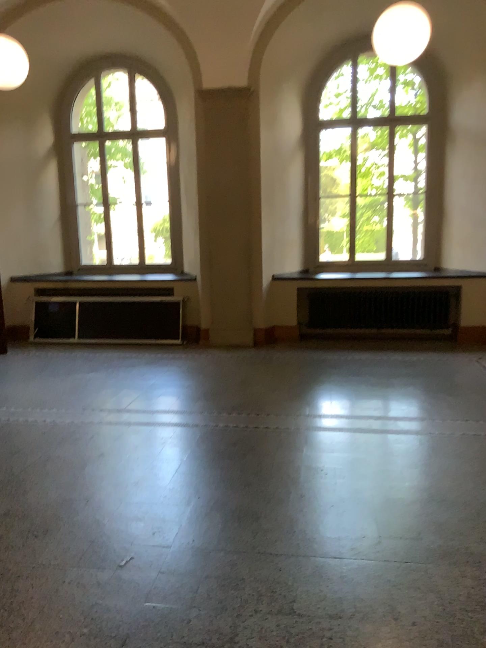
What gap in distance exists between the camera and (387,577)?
230cm

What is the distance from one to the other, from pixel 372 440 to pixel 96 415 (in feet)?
7.27

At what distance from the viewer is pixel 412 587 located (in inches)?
88.0

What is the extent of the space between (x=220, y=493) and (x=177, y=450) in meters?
0.71

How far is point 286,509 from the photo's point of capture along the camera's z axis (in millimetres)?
2896

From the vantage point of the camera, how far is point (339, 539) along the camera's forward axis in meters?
2.59

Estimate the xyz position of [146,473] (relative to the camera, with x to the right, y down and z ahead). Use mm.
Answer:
(-593, 975, 3355)

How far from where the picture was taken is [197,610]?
2141 mm

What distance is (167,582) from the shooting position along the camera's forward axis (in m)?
2.31

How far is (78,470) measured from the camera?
340cm

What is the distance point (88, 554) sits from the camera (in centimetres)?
251

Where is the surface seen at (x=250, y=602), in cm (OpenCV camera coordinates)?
(3, 115, 218)

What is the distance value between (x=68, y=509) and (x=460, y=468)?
2.33 metres

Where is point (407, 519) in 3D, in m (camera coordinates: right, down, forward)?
(0.85, 1.03, 2.76)

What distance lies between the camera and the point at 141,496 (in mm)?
3062
